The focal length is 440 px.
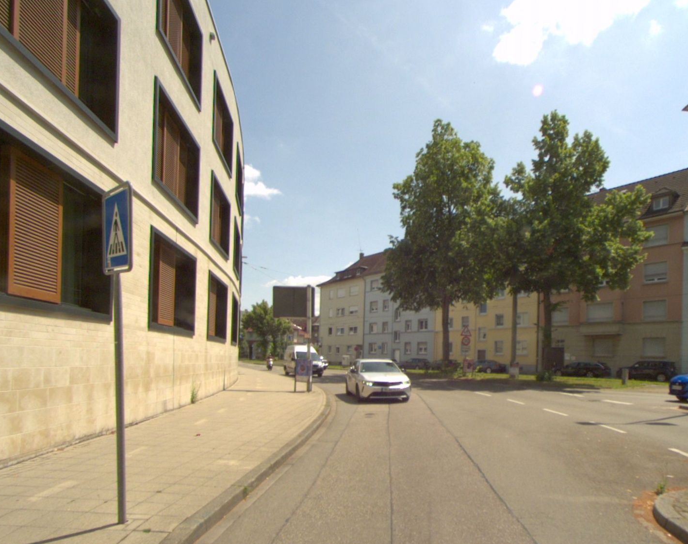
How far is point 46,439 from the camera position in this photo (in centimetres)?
628

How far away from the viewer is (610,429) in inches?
327

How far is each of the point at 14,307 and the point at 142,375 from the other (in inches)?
130

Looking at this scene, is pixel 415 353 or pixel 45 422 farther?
pixel 415 353

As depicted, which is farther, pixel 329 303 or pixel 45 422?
pixel 329 303

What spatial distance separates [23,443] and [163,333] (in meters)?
4.39

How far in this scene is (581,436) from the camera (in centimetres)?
761

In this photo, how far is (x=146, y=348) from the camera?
30.9 ft

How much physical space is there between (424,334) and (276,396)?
139 ft

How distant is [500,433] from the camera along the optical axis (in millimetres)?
8211

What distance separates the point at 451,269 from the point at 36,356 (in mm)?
24012

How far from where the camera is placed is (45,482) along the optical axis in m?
5.37

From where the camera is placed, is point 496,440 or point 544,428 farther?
point 544,428

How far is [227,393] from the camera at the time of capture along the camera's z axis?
16492 mm

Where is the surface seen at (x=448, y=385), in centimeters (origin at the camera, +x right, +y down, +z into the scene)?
(551, 578, 2186)

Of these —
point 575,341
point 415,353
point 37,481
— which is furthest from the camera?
point 415,353

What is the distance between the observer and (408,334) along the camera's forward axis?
190 ft

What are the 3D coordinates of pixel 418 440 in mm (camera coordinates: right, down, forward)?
(1480, 3263, 8088)

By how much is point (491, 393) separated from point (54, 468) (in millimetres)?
15169

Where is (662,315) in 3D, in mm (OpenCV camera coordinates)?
(26187, 3184, 32787)

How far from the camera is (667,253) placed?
109 feet

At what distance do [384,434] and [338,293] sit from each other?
64.5 m

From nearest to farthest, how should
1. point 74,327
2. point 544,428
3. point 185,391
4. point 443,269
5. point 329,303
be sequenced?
point 74,327
point 544,428
point 185,391
point 443,269
point 329,303
